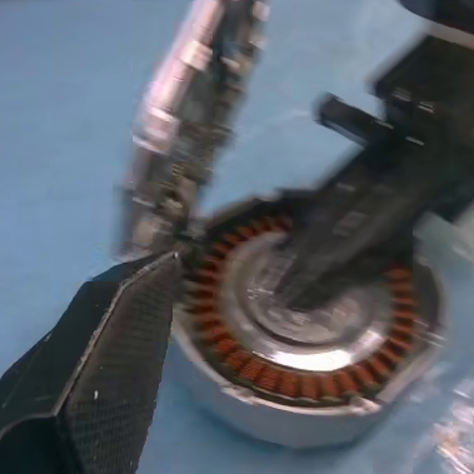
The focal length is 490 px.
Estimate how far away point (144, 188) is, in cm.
11.3
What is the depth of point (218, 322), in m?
0.146
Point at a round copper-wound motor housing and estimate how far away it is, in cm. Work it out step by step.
Position in the image: (302, 380)
Edges: (194, 262), (402, 391)
Apparent size = sqrt((402 - 194)^2 + (391 - 262)^2) = 245 px
Actual size: about 7.3 cm
Distance = focal length * actual size / apparent size = 490 * 7.3 / 245 = 14.6 cm
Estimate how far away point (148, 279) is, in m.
0.085
